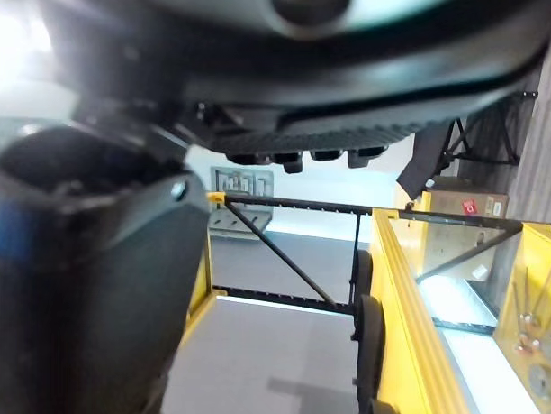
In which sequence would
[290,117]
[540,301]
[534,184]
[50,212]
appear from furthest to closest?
[534,184]
[540,301]
[290,117]
[50,212]

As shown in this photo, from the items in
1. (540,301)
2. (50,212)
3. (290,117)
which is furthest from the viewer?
(540,301)

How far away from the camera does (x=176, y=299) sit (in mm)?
64

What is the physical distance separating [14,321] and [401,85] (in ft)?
0.25

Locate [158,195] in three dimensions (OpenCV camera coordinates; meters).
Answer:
(-0.023, -0.002, 0.054)

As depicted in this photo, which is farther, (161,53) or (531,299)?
(531,299)

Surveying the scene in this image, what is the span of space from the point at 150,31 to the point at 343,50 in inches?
1.27

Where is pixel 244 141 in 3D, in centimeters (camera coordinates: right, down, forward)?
(-0.8, -1.7, 7.1)

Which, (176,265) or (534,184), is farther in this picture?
(534,184)

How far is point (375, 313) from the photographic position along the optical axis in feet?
1.91

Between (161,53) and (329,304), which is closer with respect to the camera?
(161,53)

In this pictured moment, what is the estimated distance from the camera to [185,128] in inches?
2.46

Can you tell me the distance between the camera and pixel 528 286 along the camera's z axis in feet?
2.79

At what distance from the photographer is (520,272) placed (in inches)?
35.37

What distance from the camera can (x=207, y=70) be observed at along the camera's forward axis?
5.0 cm

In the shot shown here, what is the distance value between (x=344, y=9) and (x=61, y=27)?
0.152 feet

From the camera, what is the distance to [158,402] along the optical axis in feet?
0.24

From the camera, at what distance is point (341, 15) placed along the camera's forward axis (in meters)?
0.04

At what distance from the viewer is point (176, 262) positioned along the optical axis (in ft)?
0.20

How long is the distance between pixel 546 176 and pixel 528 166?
15.3 centimetres

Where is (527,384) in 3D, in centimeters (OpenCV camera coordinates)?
(76.2, 53.7, 77.9)

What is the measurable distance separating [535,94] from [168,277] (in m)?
1.81

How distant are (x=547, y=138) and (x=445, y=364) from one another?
4.427ft
